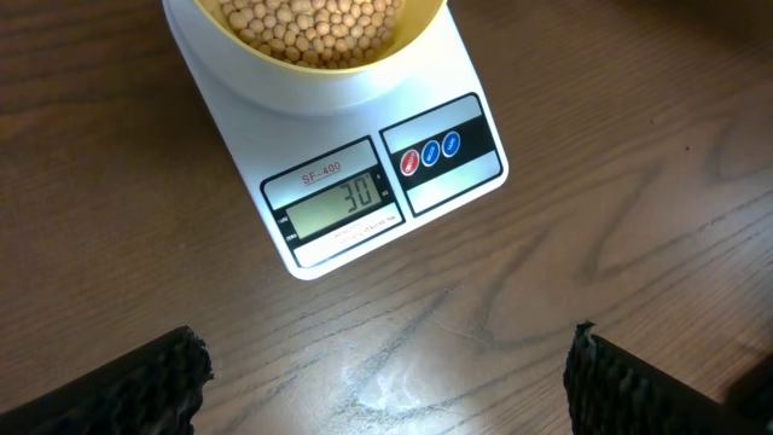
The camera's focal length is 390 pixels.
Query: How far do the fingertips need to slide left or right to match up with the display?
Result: left by 0.020 m
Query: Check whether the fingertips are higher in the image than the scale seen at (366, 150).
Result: no
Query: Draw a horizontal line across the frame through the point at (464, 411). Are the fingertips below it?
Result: no
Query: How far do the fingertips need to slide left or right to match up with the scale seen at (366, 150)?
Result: left by 0.013 m
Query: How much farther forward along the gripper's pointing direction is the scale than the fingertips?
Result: around 0.147 m
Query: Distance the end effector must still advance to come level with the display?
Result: around 0.137 m
